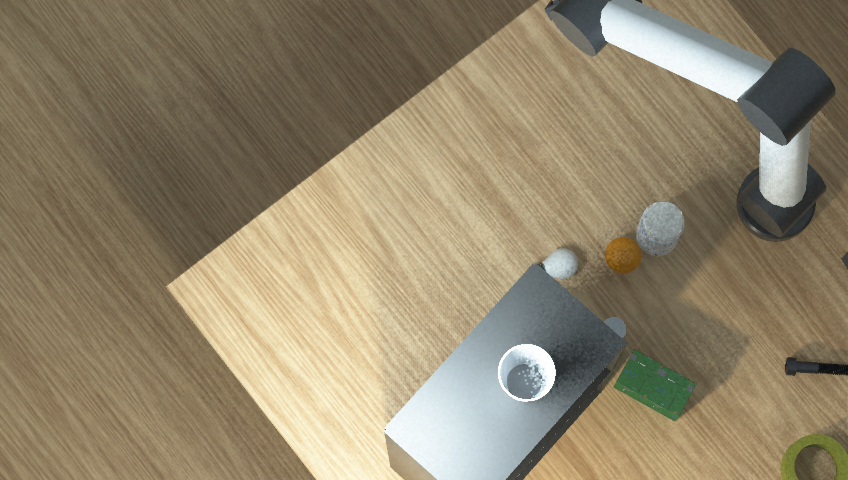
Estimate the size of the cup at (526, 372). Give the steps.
Physical size ≈ 8.1 cm
Endpoints: (498, 372), (554, 372)
Size in pixels = 554 − 498 = 56 px
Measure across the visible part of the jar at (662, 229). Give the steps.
Physical size ≈ 6.7 cm
Endpoints: (641, 219), (678, 237)
Size in pixels = √((678 − 641)² + (237 − 219)²) = 41 px
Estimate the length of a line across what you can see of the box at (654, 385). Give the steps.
Physical size ≈ 7.3 cm
Endpoints: (644, 404), (665, 366)
Size in pixels = √((665 − 644)² + (404 − 366)²) = 43 px
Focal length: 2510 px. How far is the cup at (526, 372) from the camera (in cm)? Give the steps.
Depth = focal length × physical size / size in pixels = 2510 × 8.1 / 56 = 363.1 cm
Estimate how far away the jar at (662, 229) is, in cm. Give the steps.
Depth = focal length × physical size / size in pixels = 2510 × 6.7 / 41 = 410.2 cm
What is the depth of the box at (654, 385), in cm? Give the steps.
Depth = focal length × physical size / size in pixels = 2510 × 7.3 / 43 = 426.1 cm
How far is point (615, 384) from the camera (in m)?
4.157
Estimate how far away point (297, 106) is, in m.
5.103
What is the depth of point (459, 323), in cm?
421.9
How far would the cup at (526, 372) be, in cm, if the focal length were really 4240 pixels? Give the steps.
Depth = focal length × physical size / size in pixels = 4240 × 8.1 / 56 = 613.3 cm
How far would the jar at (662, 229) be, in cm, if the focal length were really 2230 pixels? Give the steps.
Depth = focal length × physical size / size in pixels = 2230 × 6.7 / 41 = 364.4 cm
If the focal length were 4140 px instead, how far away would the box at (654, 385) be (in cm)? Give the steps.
Depth = focal length × physical size / size in pixels = 4140 × 7.3 / 43 = 702.8 cm
